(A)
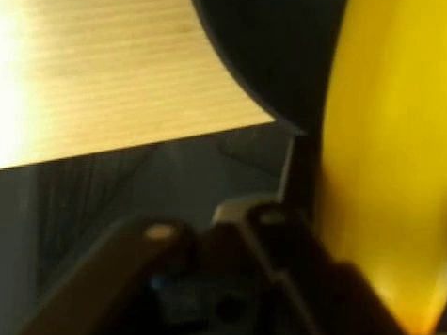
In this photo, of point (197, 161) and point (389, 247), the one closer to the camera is point (389, 247).
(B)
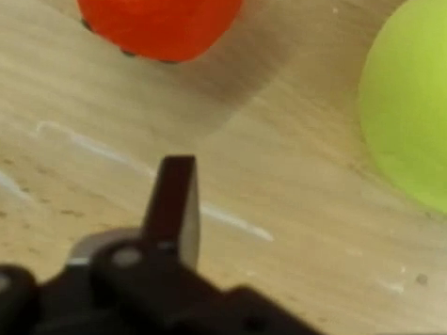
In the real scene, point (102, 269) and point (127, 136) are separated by 10.8cm, point to point.
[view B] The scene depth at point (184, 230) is 12.9cm.
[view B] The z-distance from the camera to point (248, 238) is 21.6cm.
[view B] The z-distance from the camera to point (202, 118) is 21.6cm.
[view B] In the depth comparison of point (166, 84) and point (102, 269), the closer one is point (102, 269).
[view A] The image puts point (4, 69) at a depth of 24.3cm.
